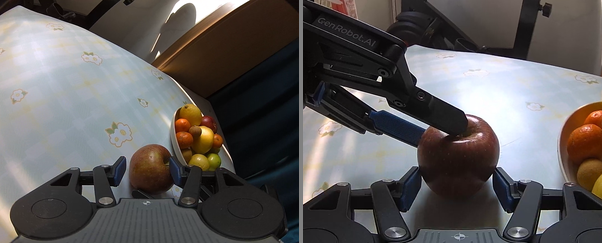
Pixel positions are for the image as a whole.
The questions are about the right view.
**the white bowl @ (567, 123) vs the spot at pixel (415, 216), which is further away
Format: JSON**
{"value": "white bowl @ (567, 123)"}

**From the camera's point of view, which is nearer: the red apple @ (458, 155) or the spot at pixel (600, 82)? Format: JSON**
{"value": "red apple @ (458, 155)"}

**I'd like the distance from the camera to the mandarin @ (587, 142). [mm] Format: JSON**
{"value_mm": 143}

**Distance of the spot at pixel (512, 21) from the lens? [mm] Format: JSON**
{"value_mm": 917}

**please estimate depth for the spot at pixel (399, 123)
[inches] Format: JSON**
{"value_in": 6.7}

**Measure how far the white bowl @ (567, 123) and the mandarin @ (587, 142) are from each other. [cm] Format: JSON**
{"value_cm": 4.0}

